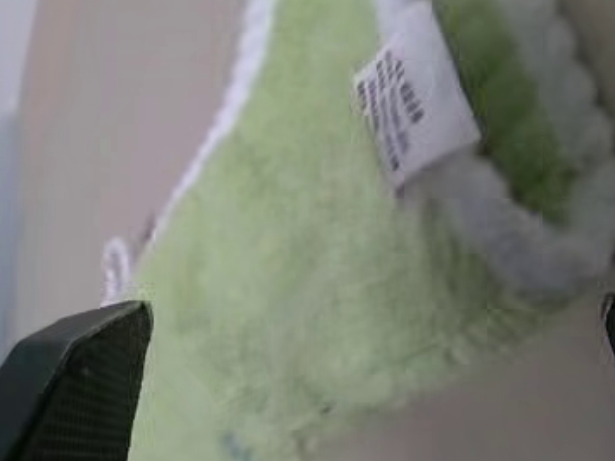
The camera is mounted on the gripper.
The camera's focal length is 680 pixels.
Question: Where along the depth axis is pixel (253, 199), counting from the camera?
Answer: Along the camera's viewing axis, pixel (253, 199) is 16.7 centimeters out.

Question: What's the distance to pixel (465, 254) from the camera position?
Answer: Along the camera's viewing axis, pixel (465, 254) is 9.9 centimeters out.

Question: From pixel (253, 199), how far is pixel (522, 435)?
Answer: The estimated distance from pixel (522, 435) to pixel (253, 199) is 8.9 centimeters.

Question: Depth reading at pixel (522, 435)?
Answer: Along the camera's viewing axis, pixel (522, 435) is 10.1 centimeters out.

